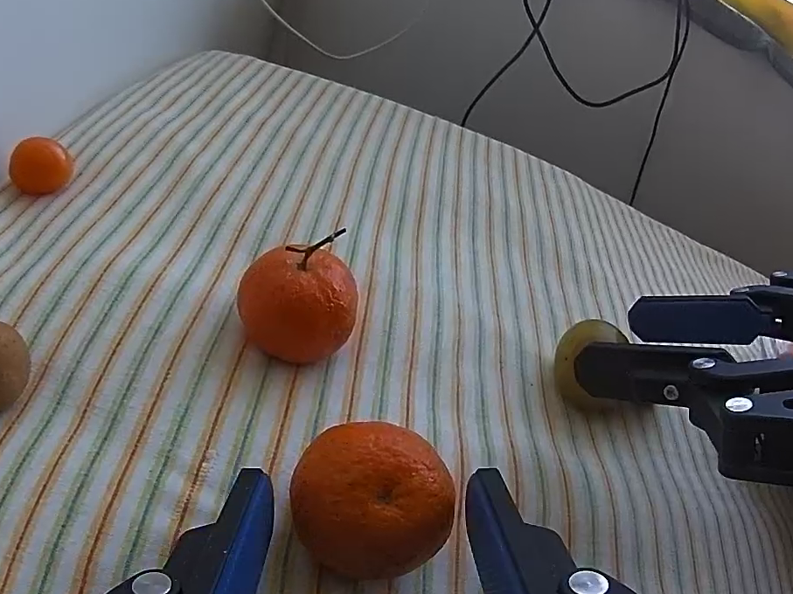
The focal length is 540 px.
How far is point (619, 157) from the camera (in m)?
0.511
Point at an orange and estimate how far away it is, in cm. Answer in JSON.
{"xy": [372, 494], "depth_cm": 11.3}
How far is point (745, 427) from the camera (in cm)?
10.2
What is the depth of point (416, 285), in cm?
21.3
